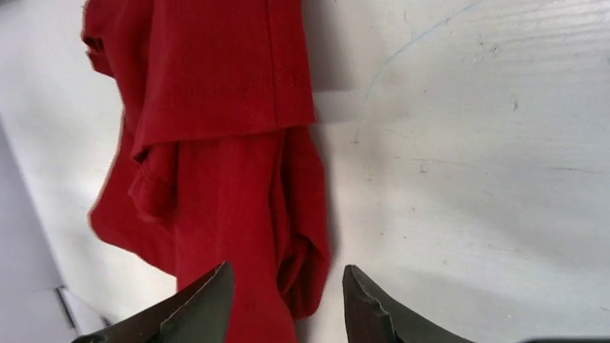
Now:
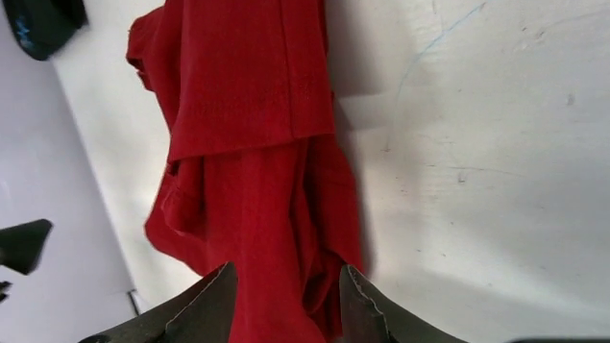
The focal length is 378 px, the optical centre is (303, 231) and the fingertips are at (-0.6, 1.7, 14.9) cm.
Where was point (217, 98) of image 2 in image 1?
[200, 86]
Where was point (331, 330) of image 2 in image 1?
[296, 309]
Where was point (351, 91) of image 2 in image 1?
[323, 87]
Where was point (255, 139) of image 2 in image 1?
[237, 127]
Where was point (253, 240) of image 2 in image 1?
[230, 225]
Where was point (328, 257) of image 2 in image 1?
[298, 241]
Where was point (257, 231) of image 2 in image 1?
[235, 216]
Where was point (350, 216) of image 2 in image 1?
[320, 202]
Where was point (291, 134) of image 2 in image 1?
[275, 123]
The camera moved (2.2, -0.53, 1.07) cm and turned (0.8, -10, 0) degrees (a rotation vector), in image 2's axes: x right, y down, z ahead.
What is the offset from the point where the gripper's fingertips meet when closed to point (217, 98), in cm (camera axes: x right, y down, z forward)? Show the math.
Same point in image 1: (200, 86)
Lens distortion: small
Corrected for the turn = (200, 86) rotated by (-0.8, 10, 0) degrees = (269, 96)
Parallax in x = 269 - 217 = 52 px
Pixels from centre = 269 - 303 = -34 px
Depth = (focal length * move right - pixels from centre * move ahead) / parallax = (378 * 2.2 - (-34) * 1.07) / 52 = (831.6 - (-36.38)) / 52 = 867.98 / 52 = 16.7 cm
Right of the camera = (x - centre x) * depth / focal length = (217 - 303) * 16.7 / 378 = -3.8 cm
Down from the camera = (y - centre y) * depth / focal length = (98 - 231) * 16.7 / 378 = -5.9 cm
From the fingertips = (right, down, depth) - fingertips = (-3.8, -5.9, 16.7) - (-0.6, 1.7, 14.9) = (-3.2, -7.6, 1.8) cm
Between the fingers? no
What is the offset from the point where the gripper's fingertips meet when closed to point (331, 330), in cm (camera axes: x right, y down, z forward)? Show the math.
Same point in image 1: (296, 309)
Lens distortion: small
Corrected for the turn = (296, 309) rotated by (-0.8, 10, 0) degrees = (363, 316)
Parallax in x = 363 - 331 = 32 px
Pixels from centre = 363 - 303 = 60 px
Depth = (focal length * move right - pixels from centre * move ahead) / parallax = (378 * 2.2 - 60 * 1.07) / 32 = (831.6 - 64.2) / 32 = 767.4 / 32 = 24.0 cm
Right of the camera = (x - centre x) * depth / focal length = (331 - 303) * 24.0 / 378 = 1.8 cm
Down from the camera = (y - centre y) * depth / focal length = (330 - 231) * 24.0 / 378 = 6.3 cm
From the fingertips = (right, down, depth) - fingertips = (1.8, 6.3, 24.0) - (-0.6, 1.7, 14.9) = (2.4, 4.6, 9.1) cm
Between the fingers? no
